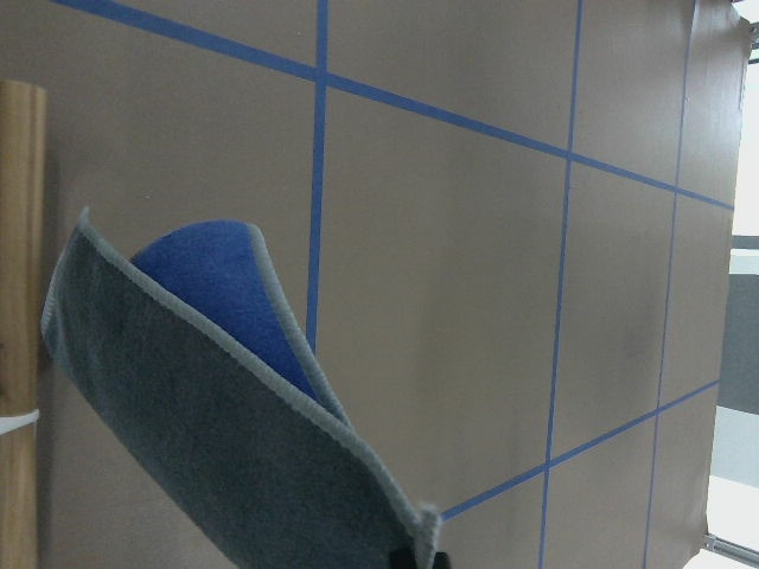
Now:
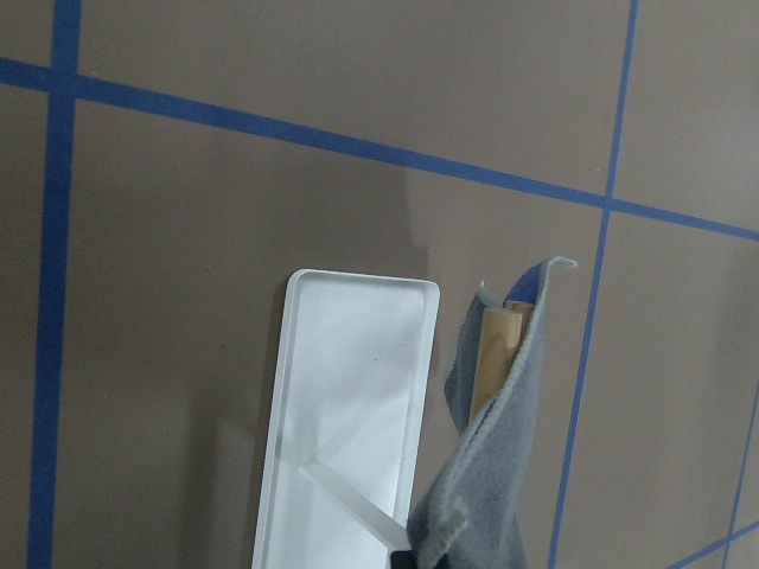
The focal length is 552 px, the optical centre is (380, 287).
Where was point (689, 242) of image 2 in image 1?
[444, 139]
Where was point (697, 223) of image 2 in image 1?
[452, 119]
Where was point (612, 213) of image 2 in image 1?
[329, 90]
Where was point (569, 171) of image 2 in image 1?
[254, 29]
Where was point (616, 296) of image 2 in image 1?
[349, 189]
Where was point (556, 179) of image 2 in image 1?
[235, 36]
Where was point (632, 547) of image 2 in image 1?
[419, 476]
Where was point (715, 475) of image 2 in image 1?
[518, 398]
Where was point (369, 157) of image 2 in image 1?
out of view
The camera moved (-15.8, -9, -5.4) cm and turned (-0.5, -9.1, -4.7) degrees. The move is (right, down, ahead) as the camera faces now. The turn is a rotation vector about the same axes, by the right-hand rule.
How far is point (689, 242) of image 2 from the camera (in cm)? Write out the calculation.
In image 1: (444, 139)
Lens distortion: small
Without the rotation = (444, 139) rotated by (0.5, 9.1, 4.7) degrees = (548, 138)
Disparity in x = 548 - 689 = -141 px
Pixels from centre = 548 - 380 = 168 px
Depth = (focal length × move right - pixels from centre × move ahead) / disparity = (552 × (-15.8) - 168 × (-5.4)) / (-141) = (-8721.6 - (-907.2)) / (-141) = -7814.4 / (-141) = 55.4 cm
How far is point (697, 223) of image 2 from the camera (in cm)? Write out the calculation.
In image 1: (452, 119)
Lens distortion: small
Without the rotation = (452, 119) rotated by (0.5, 9.1, 4.7) degrees = (559, 118)
Disparity in x = 559 - 697 = -138 px
Pixels from centre = 559 - 380 = 179 px
Depth = (focal length × move right - pixels from centre × move ahead) / disparity = (552 × (-15.8) - 179 × (-5.4)) / (-138) = (-8721.6 - (-966.6)) / (-138) = -7755 / (-138) = 56.2 cm
